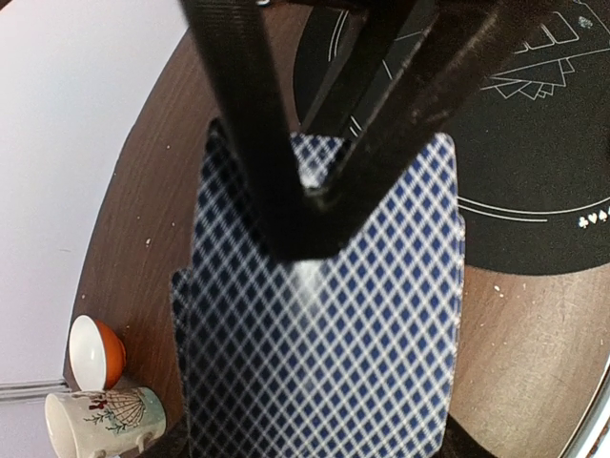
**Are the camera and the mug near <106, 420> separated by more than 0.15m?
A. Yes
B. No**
A. Yes

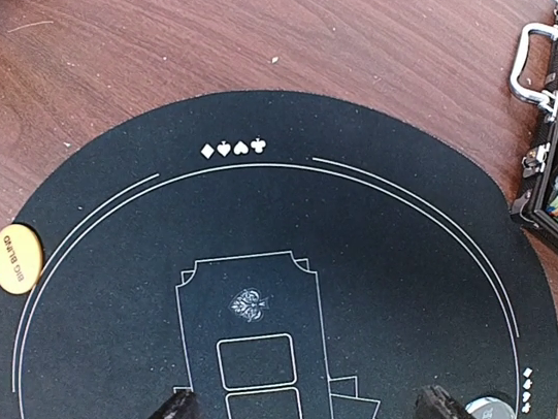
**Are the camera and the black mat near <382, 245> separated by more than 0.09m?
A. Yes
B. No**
A. Yes

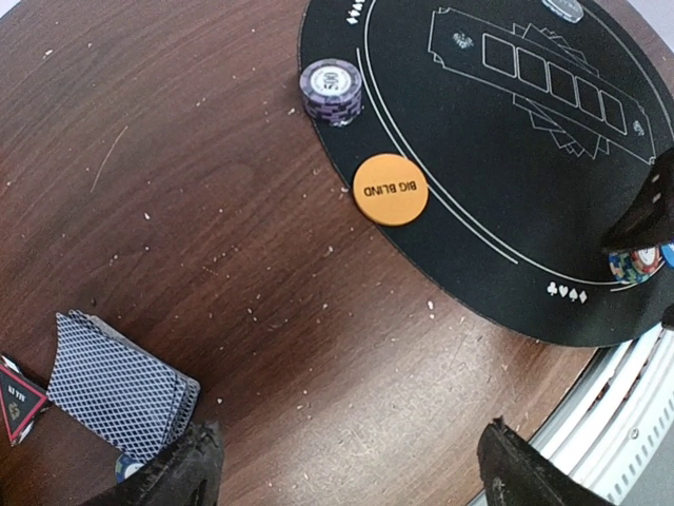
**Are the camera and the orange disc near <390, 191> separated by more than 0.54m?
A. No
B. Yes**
A. No

